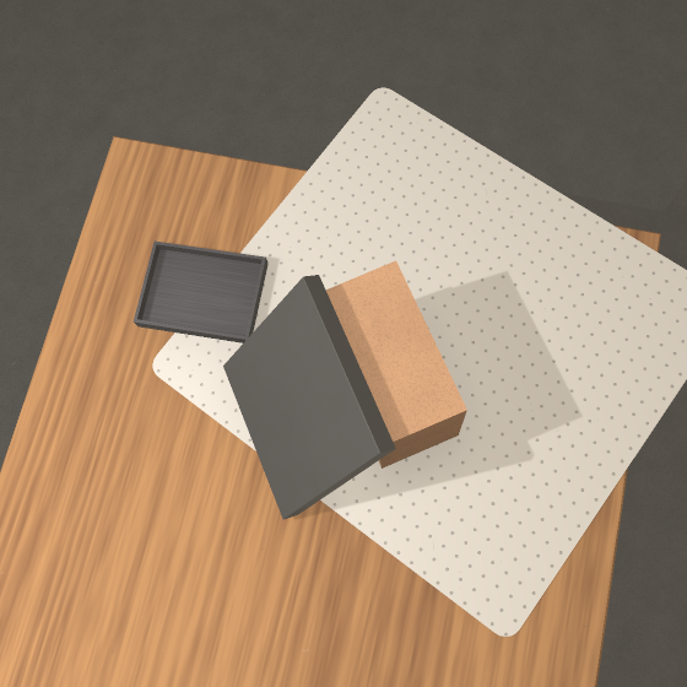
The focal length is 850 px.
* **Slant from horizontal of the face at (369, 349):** 0°
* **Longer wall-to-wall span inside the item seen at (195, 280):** 104 mm
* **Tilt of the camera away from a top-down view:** 17°
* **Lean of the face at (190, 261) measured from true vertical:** 90°
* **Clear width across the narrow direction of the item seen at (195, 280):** 76 mm
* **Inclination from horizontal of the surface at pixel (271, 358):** 53°
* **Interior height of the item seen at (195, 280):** 12 mm
